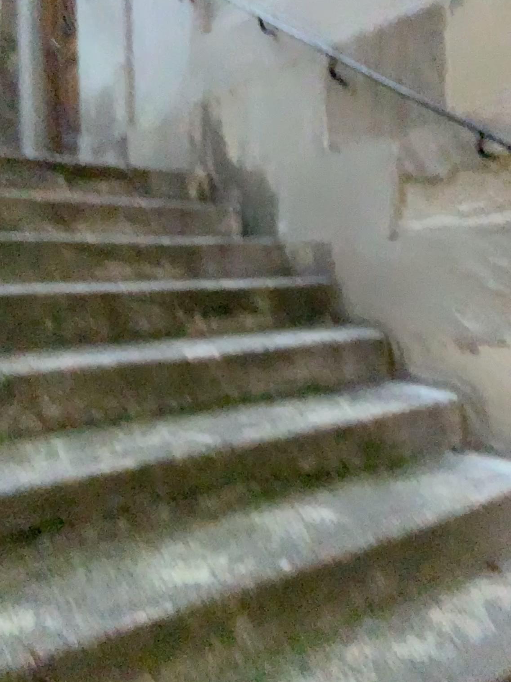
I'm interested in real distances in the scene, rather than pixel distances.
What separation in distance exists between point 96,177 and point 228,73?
743 millimetres

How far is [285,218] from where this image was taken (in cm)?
286

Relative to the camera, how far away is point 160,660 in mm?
1238

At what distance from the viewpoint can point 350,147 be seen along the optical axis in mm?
2490

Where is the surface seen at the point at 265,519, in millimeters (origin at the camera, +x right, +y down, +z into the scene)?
(22, 387, 1598)

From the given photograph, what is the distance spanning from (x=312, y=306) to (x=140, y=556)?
1.47 meters

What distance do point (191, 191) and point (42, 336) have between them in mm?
1392

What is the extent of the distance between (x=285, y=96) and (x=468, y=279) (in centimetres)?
114

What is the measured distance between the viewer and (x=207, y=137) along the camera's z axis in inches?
129

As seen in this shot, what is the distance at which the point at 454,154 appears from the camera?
2130mm

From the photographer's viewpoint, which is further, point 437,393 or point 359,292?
point 359,292

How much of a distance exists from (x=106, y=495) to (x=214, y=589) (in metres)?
0.34

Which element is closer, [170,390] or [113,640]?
[113,640]

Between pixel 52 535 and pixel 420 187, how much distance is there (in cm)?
152

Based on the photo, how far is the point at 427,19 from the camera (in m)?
2.17

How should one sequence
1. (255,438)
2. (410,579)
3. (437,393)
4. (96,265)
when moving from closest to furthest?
(410,579)
(255,438)
(437,393)
(96,265)

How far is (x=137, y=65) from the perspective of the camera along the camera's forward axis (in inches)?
149

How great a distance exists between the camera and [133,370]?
6.25ft

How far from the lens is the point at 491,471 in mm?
1971

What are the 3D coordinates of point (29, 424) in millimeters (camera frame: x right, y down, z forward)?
(-504, 185, 1615)

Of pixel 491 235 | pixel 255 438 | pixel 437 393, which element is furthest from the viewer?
pixel 437 393

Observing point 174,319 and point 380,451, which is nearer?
point 380,451

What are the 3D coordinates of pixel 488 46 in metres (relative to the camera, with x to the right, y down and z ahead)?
(0.65, -0.83, 1.99)
